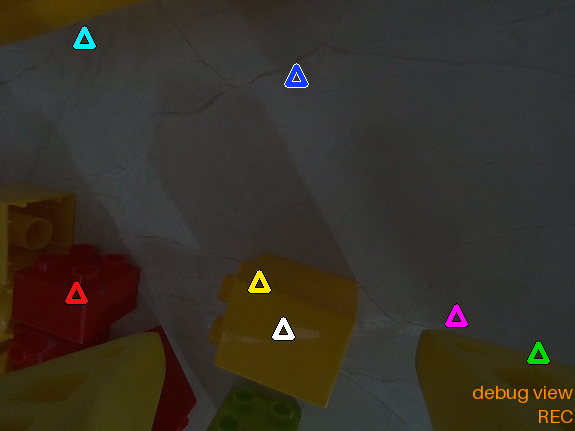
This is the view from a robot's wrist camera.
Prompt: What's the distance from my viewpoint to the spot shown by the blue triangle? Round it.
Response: Its depth is about 5 inches.

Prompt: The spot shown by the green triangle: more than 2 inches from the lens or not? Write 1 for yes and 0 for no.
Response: 1

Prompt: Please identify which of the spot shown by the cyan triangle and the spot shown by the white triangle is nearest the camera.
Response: The spot shown by the white triangle, by the look of it.

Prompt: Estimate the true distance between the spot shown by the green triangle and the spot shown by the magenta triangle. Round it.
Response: They're about 1 inch apart.

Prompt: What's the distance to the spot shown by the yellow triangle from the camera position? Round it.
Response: Its depth is about 4 inches.

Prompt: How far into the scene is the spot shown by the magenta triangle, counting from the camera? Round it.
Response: The depth is 5 inches.

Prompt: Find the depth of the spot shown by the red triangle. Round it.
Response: Approximately 5 inches.

